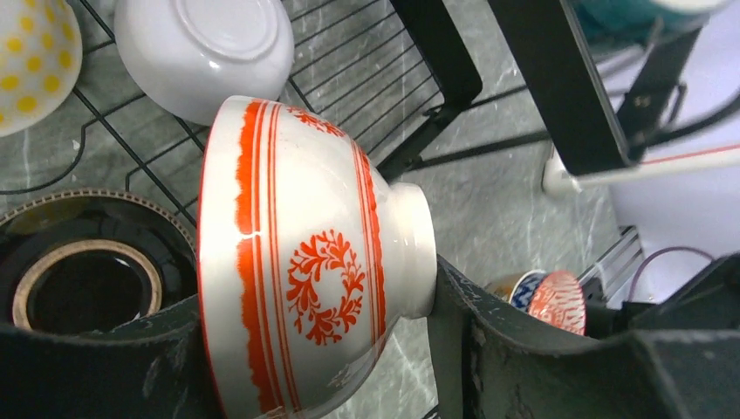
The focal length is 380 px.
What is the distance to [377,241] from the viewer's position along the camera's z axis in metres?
0.102

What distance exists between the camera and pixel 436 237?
1.332ft

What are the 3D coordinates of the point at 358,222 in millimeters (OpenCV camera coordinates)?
(-3, 3, 98)

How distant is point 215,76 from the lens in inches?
8.68

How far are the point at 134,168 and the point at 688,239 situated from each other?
0.809 m

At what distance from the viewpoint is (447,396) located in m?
0.100

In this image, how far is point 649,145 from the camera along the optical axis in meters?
0.116

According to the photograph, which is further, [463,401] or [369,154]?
[369,154]

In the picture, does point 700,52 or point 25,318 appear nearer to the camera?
point 25,318

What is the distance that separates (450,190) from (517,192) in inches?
5.06

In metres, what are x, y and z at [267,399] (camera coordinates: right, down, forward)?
(-0.024, 0.044, 0.088)

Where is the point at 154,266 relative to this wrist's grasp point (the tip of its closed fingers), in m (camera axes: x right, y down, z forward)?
(-0.098, 0.009, 0.032)

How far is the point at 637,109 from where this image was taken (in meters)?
0.136

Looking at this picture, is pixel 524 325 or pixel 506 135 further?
pixel 506 135

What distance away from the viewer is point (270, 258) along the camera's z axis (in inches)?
3.30

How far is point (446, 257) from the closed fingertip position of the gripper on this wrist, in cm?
28.0

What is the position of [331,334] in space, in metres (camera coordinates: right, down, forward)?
(-0.009, 0.030, 0.092)

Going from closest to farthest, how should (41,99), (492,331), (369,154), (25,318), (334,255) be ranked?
(492,331)
(334,255)
(25,318)
(41,99)
(369,154)

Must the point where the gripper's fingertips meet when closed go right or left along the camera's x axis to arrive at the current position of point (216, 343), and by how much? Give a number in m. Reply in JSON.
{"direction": "left", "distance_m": 0.025}

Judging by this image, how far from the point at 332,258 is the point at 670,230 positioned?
2.558 feet

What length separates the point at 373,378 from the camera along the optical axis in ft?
1.136

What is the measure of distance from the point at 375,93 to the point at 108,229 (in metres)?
0.266

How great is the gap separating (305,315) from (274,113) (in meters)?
0.055

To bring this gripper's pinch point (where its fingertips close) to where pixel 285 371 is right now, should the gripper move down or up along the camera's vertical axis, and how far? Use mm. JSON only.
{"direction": "down", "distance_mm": 20}

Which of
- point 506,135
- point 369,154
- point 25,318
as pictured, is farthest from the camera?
point 506,135

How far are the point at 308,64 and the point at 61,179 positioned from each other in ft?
0.669

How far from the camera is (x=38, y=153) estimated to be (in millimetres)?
224
